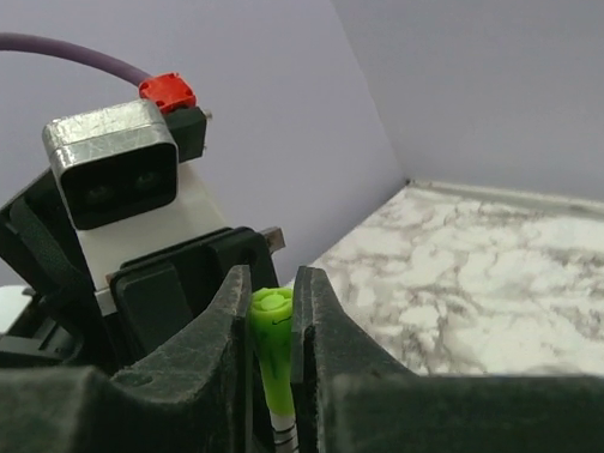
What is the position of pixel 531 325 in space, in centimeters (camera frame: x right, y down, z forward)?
(26.0, 11.2, 58.8)

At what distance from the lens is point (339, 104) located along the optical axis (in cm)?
92.6

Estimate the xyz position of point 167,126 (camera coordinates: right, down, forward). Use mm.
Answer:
(-51, -38, 197)

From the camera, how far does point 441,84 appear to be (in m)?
0.808

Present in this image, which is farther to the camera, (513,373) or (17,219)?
(513,373)

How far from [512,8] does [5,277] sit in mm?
736

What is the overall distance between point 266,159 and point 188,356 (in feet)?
2.602

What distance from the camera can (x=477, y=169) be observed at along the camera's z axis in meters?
0.866

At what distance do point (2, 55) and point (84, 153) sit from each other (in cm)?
58.3

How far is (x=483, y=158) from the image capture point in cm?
84.0

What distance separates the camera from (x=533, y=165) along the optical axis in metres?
0.767

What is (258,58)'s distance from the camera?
0.824m

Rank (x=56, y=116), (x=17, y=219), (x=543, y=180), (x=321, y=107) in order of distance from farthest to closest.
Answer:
(x=321, y=107)
(x=543, y=180)
(x=56, y=116)
(x=17, y=219)

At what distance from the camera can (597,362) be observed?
0.514m

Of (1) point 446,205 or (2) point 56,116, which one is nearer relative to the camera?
(2) point 56,116

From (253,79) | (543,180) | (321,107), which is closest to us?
(543,180)

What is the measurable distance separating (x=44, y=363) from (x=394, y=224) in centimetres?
67.7

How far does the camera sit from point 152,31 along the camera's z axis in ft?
2.393

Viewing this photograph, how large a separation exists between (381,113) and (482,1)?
32.7 centimetres

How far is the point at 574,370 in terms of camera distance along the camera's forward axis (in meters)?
0.518

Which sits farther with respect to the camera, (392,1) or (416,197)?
(416,197)

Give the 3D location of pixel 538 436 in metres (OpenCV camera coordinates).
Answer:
(0.014, 0.013, 0.032)

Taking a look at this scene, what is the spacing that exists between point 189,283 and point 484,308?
0.521 meters
